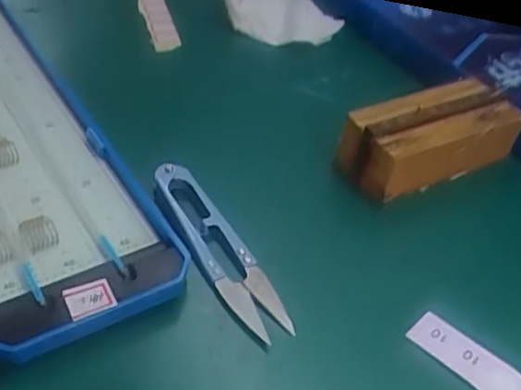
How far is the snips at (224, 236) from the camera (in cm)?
27.2
